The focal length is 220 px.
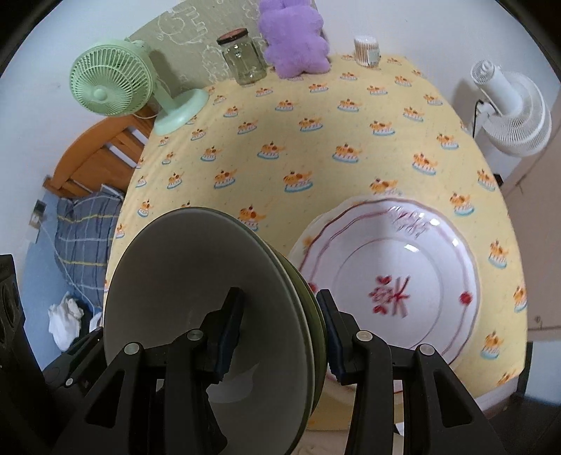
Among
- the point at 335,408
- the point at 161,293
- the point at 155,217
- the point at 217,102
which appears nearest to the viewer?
the point at 161,293

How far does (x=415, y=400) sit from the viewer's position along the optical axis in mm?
46

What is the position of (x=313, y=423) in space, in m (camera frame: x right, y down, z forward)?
(0.039, 0.204, 0.172)

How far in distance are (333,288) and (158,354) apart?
162 mm

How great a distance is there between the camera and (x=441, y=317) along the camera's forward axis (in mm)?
153

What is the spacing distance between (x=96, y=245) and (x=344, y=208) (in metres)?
0.997

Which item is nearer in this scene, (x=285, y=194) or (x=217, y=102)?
(x=285, y=194)

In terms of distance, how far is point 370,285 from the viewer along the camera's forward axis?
18.9cm

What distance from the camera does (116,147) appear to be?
60.1 centimetres

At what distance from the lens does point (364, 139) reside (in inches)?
10.79

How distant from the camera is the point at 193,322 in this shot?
128 mm

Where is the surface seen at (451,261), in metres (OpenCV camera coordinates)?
(0.164, 0.021, 0.157)

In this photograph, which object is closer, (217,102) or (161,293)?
(161,293)

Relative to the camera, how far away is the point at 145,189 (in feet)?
1.224

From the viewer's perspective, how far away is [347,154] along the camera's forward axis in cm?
27.3

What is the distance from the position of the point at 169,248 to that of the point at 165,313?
47 mm

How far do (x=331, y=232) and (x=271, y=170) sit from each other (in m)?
0.152
